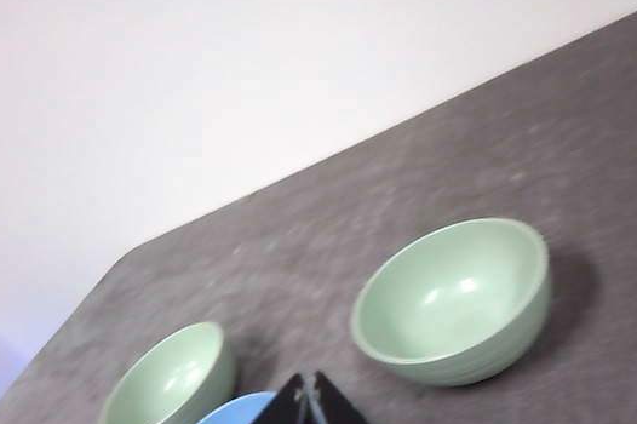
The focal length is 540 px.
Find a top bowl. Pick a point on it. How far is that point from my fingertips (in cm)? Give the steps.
Where the fingertips would meet: pixel (308, 387), depth ≈ 13.4 cm
Top bowl: pixel (453, 308), depth ≈ 41.7 cm
Forward = object depth - fingertip depth = 41.7 - 13.4 = 28.3 cm
Right of the fingertips ≈ 11.1 cm
Down from the fingertips ≈ -0.6 cm
Straight-line distance = sqrt(forward^2 + right^2 + down^2) = sqrt(28.3^2 + 11.1^2 + (-0.6)^2) = 30.4 cm
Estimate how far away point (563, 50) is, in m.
0.663
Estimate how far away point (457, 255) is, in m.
0.410
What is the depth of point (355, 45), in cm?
74.4
